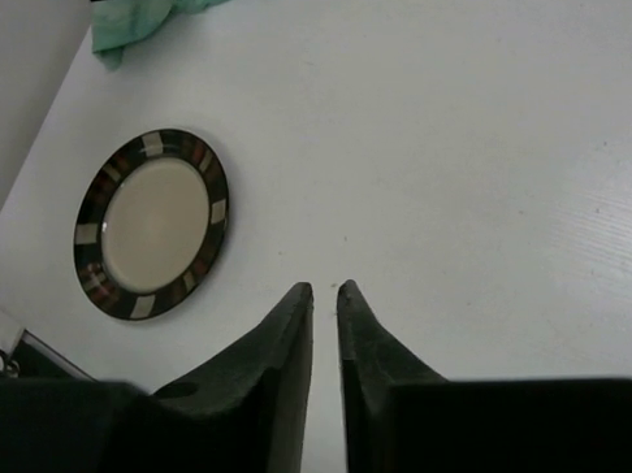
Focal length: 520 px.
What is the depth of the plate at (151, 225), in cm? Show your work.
True size ≈ 22.1 cm
Opposite edges: (107, 313), (195, 137)
Size in pixels = √((195 − 107)² + (313 − 137)²) = 197 px
Distance = focal length × true size ÷ size in pixels = 520 × 22.1 ÷ 197 = 58.3 cm
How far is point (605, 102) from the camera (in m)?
0.434
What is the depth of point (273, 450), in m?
0.078
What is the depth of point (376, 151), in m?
0.509
